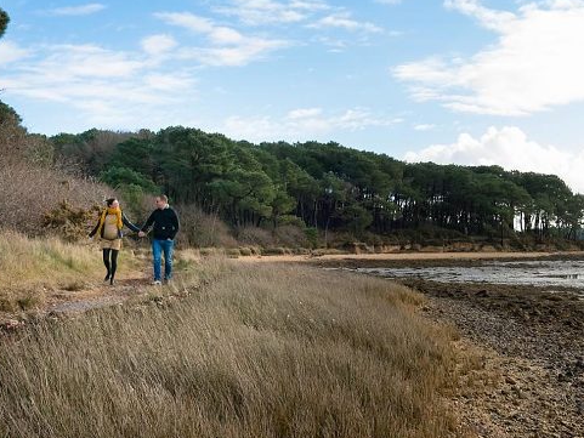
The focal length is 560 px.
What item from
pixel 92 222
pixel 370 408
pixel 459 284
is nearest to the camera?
pixel 370 408

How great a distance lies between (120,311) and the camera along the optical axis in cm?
815

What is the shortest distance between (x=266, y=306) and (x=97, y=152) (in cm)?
6507

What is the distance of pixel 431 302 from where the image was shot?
64.1 feet

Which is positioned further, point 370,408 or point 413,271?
point 413,271

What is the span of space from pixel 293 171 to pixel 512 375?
5943 centimetres

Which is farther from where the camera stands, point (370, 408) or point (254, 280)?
point (254, 280)

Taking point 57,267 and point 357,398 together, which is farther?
point 57,267

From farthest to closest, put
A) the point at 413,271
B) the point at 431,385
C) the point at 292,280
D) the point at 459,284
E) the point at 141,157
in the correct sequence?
the point at 141,157
the point at 413,271
the point at 459,284
the point at 292,280
the point at 431,385

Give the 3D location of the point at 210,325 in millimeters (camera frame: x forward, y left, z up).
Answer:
(7471, 1042, -1395)

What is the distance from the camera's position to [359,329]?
30.1 ft

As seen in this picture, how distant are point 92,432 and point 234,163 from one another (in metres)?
53.5

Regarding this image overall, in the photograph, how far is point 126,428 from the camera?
392 centimetres

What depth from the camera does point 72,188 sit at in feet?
79.0

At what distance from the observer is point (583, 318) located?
15.7 m

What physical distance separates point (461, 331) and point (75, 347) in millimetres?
9731

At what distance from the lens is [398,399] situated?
5657 millimetres

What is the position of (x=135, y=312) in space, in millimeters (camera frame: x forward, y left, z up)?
(8508, 2264, -1370)

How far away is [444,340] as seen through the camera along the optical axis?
1073 centimetres

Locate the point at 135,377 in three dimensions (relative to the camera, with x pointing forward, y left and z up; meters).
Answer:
(5.13, 1.37, -1.41)

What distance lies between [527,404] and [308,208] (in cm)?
6922

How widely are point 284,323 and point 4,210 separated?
481 inches

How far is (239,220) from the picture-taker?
60.7 m
